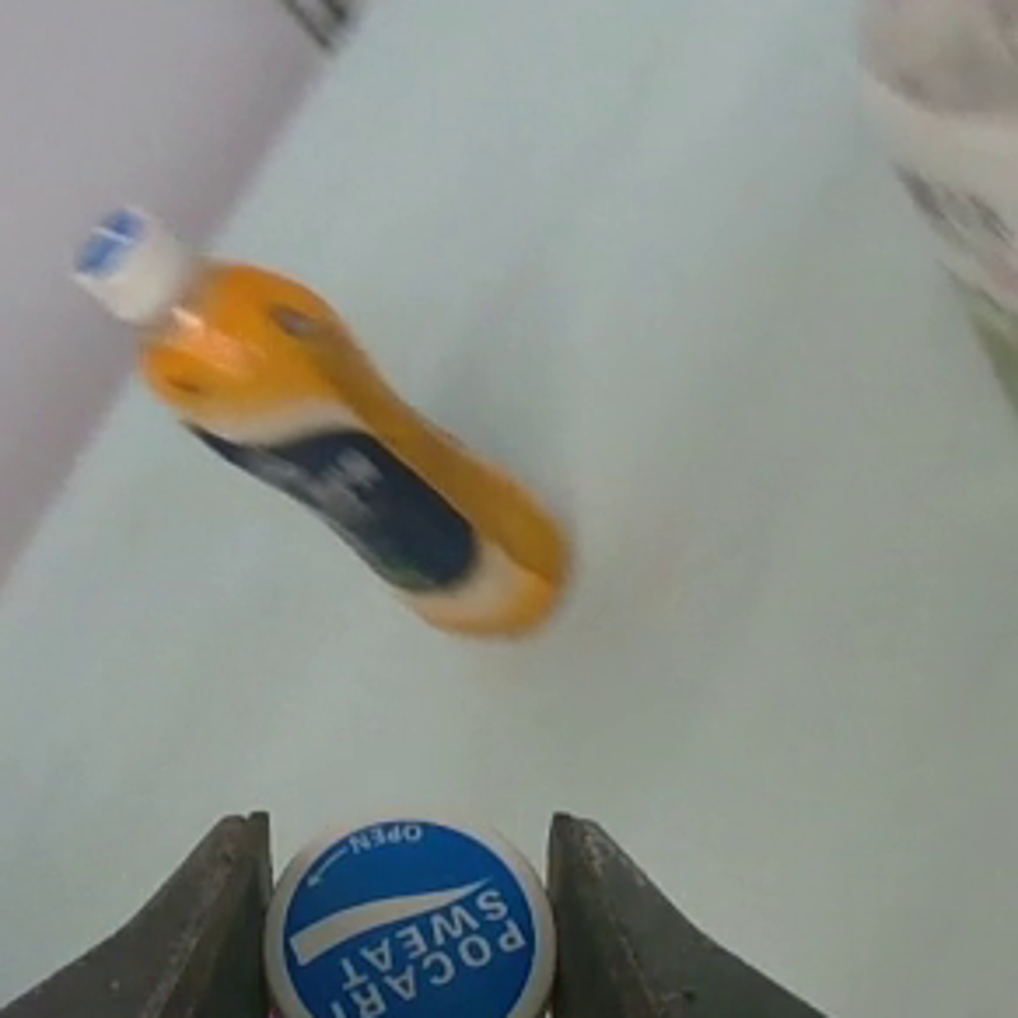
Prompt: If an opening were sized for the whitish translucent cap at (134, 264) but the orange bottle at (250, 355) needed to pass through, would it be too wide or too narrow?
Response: Too narrow.

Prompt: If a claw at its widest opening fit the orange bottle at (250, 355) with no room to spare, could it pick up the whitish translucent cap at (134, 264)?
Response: Yes.

